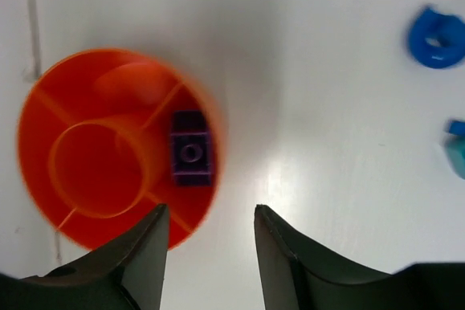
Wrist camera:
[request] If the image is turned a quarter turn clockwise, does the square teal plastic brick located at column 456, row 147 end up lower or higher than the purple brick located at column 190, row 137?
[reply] Lower
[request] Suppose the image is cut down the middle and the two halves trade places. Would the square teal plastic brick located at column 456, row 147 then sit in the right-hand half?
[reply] No
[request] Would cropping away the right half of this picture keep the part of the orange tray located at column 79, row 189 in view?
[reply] Yes
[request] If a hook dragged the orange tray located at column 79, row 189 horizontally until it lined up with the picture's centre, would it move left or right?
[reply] Right
